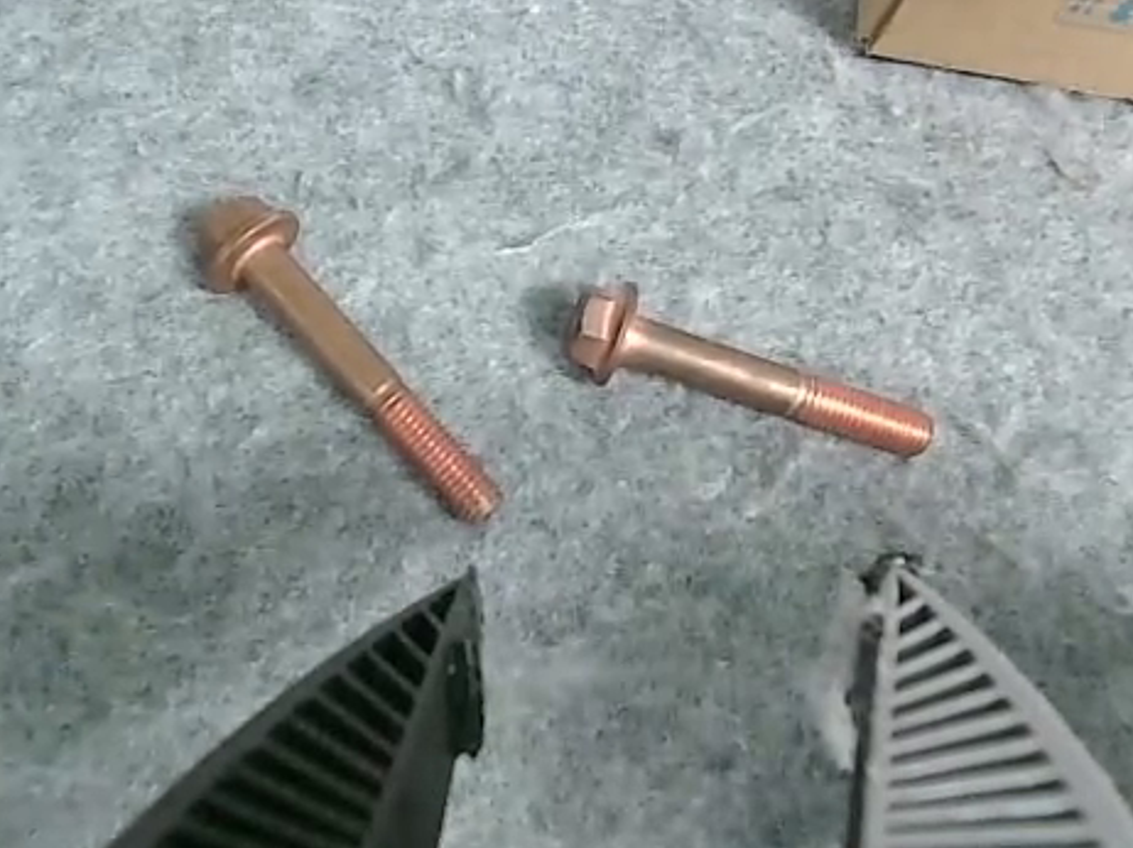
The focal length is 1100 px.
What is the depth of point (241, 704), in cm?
19.0
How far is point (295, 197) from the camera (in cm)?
22.8
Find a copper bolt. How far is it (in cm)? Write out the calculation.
Pixel: (246, 236)
Endpoints: (209, 210), (472, 456)
Size in pixels = √((472 - 209)² + (456 - 210)²) = 360 px
Physical size ≈ 6.9 cm
Distance = focal length · physical size / size in pixels = 1100 · 6.9 / 360 = 21.1 cm
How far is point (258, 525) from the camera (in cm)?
20.1
